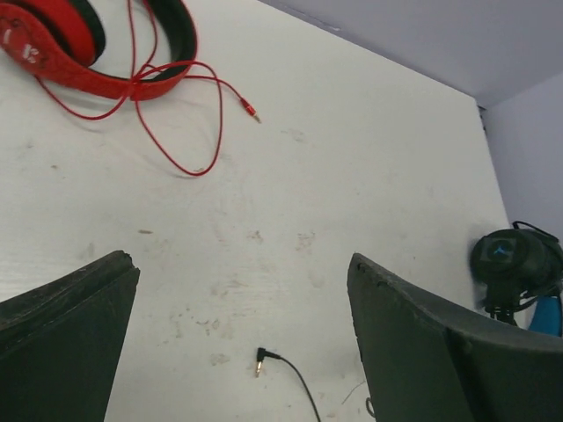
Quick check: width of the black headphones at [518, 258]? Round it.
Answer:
Around 0.13m.
